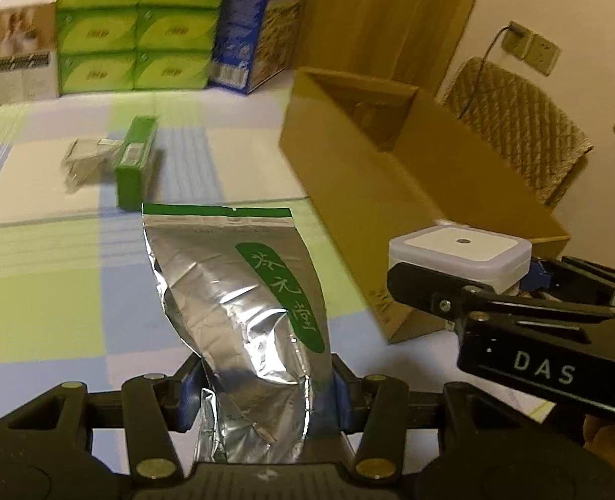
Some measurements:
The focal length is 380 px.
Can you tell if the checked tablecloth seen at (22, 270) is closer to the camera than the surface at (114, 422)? no
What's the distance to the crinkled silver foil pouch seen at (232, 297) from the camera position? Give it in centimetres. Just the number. 13.1
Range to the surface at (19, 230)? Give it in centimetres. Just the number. 30.6
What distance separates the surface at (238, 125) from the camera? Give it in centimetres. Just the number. 55.1
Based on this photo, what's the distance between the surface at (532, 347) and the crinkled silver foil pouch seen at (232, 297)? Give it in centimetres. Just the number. 10.2
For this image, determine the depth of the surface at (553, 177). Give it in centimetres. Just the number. 69.5
